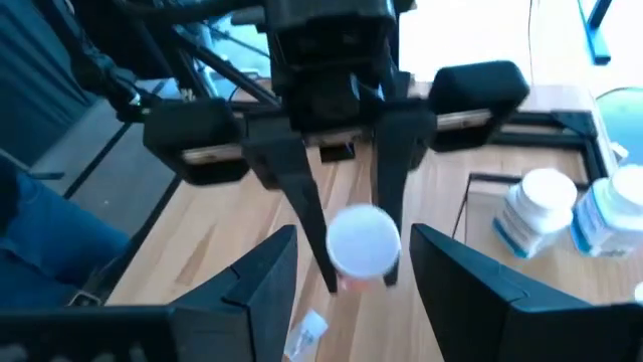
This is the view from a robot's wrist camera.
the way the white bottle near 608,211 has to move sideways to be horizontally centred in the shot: left.
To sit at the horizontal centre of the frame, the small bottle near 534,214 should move left.
